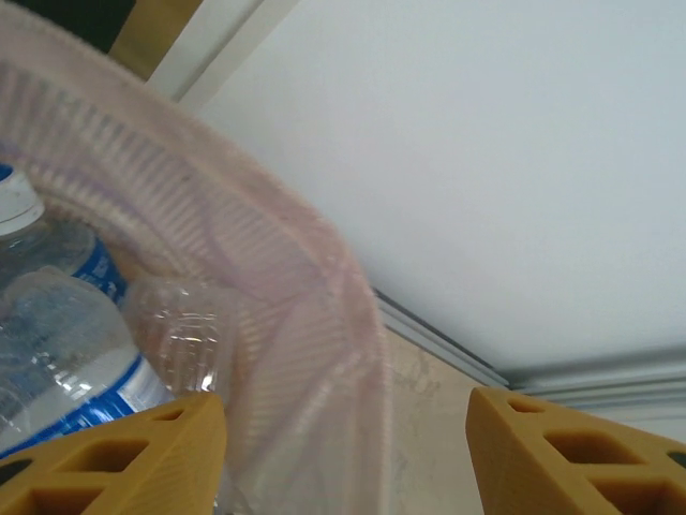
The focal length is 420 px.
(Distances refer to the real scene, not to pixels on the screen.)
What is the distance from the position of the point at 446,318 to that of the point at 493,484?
797mm

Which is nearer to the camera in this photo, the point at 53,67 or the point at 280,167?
the point at 53,67

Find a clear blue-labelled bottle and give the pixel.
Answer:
(65, 322)

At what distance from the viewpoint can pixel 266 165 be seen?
572 mm

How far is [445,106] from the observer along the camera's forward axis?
45.6cm

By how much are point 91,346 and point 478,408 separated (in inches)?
5.22

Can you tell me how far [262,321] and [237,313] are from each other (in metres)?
0.02

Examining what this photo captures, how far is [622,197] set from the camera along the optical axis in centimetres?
52.4

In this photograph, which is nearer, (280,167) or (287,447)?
(287,447)

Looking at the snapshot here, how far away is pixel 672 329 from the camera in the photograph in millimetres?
764

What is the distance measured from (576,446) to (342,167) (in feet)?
1.66

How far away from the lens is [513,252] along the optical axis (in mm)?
646

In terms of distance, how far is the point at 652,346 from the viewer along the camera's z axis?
82.4cm

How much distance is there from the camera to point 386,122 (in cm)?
48.5

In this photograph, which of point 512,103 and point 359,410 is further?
point 512,103

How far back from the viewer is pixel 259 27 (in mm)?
416

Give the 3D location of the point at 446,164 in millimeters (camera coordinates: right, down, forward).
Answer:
(135, -113, 523)

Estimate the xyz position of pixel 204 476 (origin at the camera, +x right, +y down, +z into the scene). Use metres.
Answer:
(-0.027, 0.044, 0.082)
